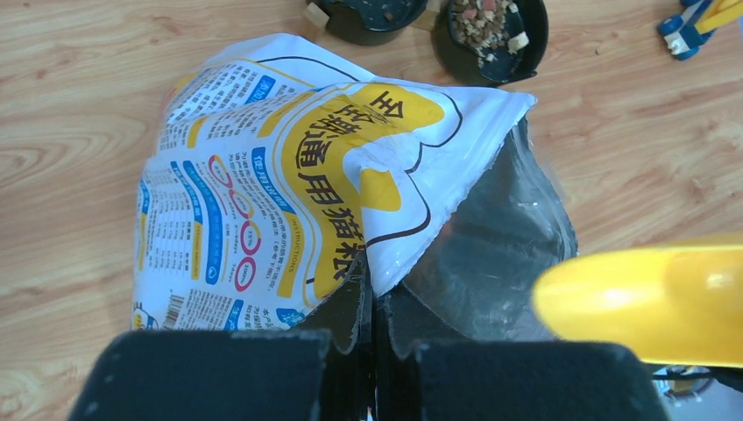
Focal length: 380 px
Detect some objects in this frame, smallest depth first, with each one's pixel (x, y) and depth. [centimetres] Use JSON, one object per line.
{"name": "yellow plastic scoop", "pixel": [681, 303], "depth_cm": 17.1}
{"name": "black bowl", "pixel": [460, 60], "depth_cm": 40.2}

